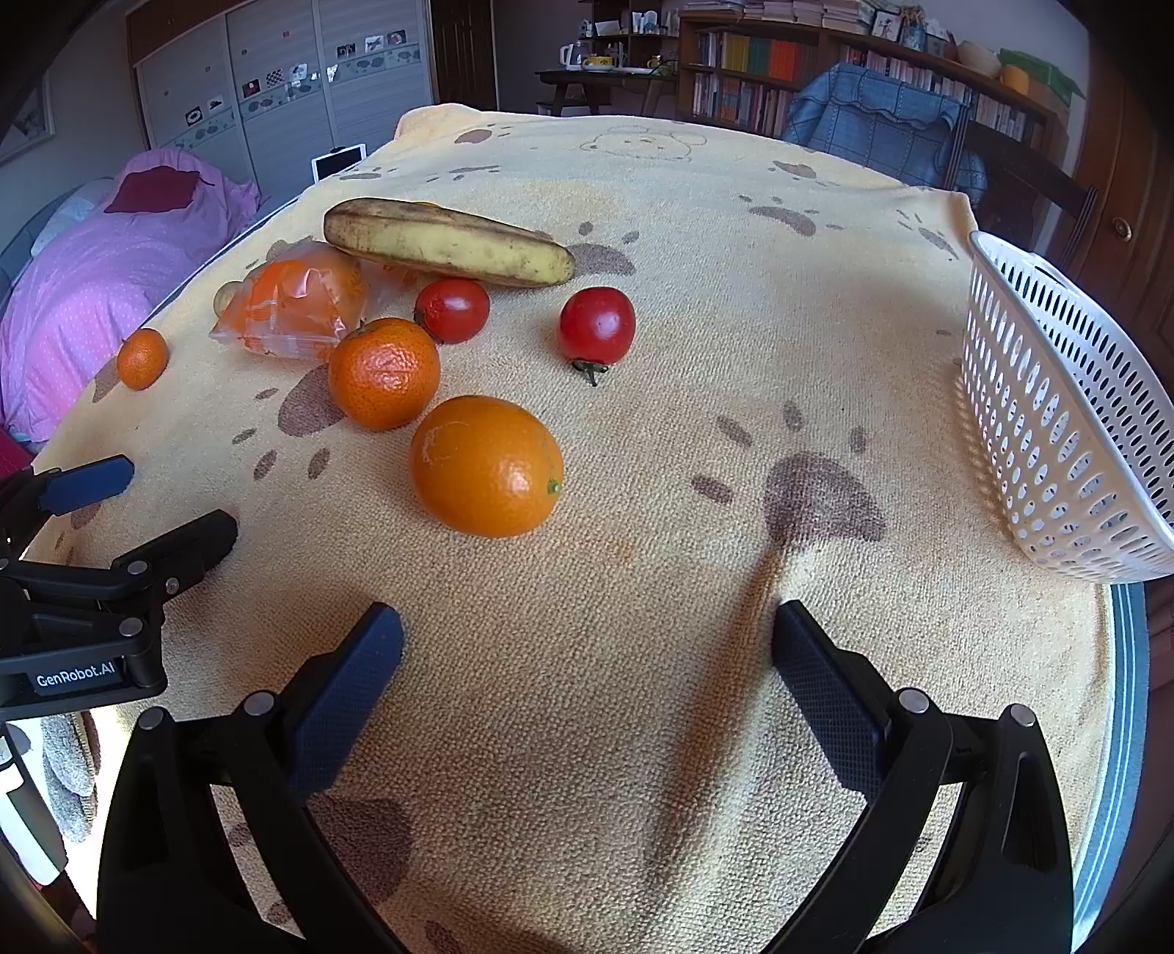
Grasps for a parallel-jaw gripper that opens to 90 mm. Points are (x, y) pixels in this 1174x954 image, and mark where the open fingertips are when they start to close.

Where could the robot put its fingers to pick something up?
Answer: [[378, 456], [638, 513]]

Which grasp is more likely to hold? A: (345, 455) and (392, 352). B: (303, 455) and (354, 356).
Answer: A

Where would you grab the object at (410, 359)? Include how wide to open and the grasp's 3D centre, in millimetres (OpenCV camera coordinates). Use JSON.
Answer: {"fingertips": [[317, 434], [466, 357]], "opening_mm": 61, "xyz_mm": [-67, -31, 147]}

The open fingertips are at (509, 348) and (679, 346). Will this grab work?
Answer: Yes

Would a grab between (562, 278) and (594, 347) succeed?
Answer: No

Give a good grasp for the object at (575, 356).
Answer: [[538, 376], [641, 321]]

